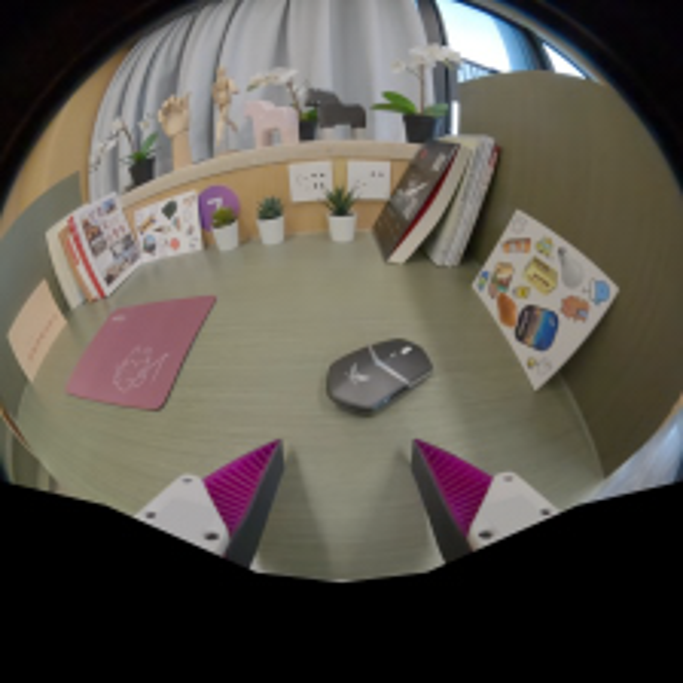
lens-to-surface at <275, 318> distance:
33.1 cm
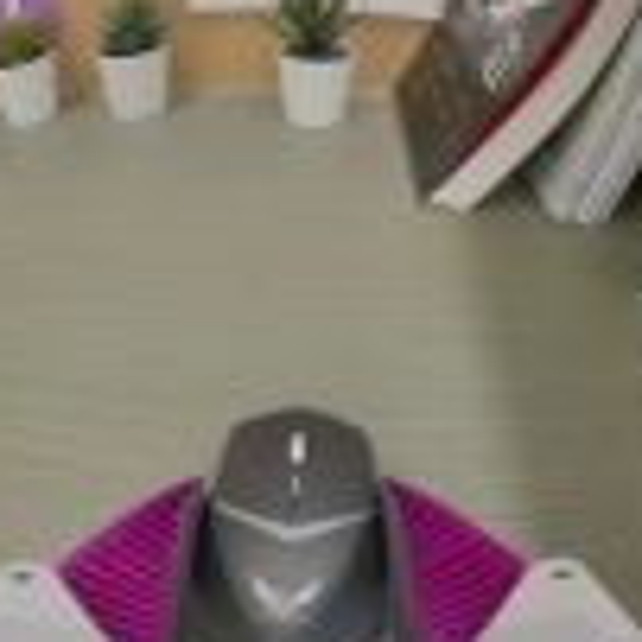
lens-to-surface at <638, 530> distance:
19.4 cm
